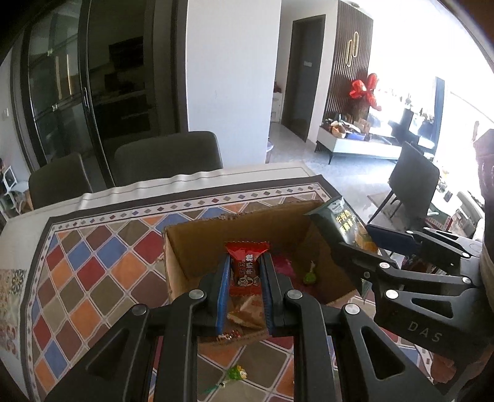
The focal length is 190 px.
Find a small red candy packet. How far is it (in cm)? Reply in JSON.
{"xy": [244, 253], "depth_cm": 11.8}
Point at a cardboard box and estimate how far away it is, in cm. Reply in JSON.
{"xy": [194, 246], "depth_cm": 25.3}
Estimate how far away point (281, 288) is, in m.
0.087
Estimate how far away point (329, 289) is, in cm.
27.7
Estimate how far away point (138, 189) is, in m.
0.512
